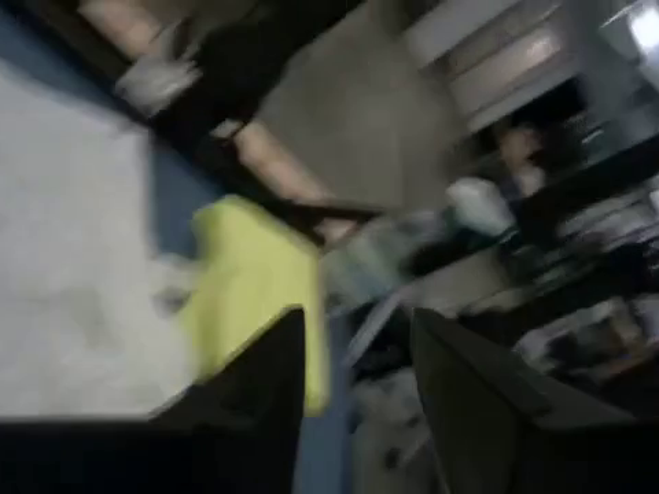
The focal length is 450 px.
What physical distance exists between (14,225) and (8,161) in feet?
0.198

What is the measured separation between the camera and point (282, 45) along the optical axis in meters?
0.460

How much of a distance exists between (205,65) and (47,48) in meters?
0.154

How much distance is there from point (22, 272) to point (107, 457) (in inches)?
14.68

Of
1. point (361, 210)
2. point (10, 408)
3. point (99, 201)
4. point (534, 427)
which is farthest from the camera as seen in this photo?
point (361, 210)

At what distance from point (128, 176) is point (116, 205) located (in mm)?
40

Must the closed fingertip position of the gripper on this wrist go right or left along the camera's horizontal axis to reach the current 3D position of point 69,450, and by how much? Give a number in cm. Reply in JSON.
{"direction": "left", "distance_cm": 3.0}

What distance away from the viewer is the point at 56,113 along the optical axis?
421mm

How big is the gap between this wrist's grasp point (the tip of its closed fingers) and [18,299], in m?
0.326

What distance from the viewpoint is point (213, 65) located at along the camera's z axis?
18.34 inches

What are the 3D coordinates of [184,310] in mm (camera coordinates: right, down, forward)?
(-143, 63, 438)

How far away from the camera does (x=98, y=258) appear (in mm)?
394

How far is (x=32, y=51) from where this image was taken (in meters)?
0.426

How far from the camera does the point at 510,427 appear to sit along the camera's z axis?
6.2cm

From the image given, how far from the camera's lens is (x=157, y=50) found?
53.8cm

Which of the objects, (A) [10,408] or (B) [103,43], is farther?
(B) [103,43]

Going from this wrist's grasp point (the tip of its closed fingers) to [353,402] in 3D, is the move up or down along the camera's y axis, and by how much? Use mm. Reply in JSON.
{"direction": "down", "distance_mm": 189}

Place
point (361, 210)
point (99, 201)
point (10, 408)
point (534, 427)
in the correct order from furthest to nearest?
1. point (361, 210)
2. point (99, 201)
3. point (10, 408)
4. point (534, 427)

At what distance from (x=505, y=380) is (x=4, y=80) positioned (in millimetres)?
484

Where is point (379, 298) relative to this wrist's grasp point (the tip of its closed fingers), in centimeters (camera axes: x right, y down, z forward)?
(6.4, 5.6, 54.9)

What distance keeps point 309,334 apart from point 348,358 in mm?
159

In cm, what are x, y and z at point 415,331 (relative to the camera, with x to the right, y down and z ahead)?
(2.0, 1.9, 10.1)

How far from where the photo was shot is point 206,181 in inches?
21.68

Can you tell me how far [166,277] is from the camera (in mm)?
442

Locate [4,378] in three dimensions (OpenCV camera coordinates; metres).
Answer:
(-0.221, 0.089, 0.298)

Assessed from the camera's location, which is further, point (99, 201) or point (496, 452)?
point (99, 201)

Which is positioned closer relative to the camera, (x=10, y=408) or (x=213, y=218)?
(x=10, y=408)
